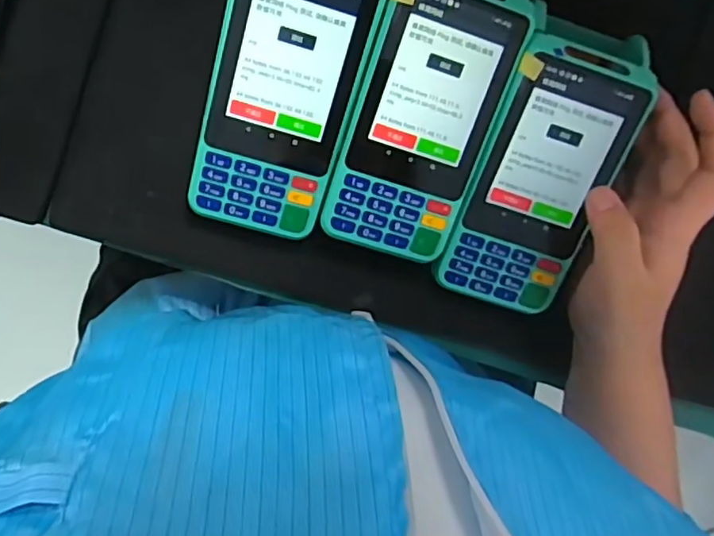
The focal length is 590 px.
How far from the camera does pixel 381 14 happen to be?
0.292m

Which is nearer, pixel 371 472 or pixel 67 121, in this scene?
pixel 371 472

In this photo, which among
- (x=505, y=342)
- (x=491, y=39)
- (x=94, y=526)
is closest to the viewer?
(x=94, y=526)

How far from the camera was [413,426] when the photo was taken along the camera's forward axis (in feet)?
0.784

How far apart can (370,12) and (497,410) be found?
0.644 feet

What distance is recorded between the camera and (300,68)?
0.300 m

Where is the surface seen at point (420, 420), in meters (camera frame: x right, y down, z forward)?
(0.025, 0.061, 0.242)

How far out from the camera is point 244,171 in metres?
0.317

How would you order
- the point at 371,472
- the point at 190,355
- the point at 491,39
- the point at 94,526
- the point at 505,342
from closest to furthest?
the point at 94,526, the point at 371,472, the point at 190,355, the point at 491,39, the point at 505,342

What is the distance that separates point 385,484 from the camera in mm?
192

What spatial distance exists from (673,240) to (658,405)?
0.106 meters

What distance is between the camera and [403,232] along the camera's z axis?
0.332m

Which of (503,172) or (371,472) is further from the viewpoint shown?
(503,172)

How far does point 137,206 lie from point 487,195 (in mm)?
201

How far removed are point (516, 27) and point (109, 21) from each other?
225mm

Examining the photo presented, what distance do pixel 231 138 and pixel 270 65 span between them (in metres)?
0.043

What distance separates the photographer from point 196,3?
12.84 inches

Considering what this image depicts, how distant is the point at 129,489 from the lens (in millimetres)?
177

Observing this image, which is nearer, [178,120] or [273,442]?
[273,442]

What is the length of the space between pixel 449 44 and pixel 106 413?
23.3 cm

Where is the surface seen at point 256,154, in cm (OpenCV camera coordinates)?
(-5.4, -6.1, 31.5)

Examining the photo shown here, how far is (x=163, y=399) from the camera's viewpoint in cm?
20.7

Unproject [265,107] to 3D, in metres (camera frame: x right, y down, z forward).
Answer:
(-0.048, -0.085, 0.306)
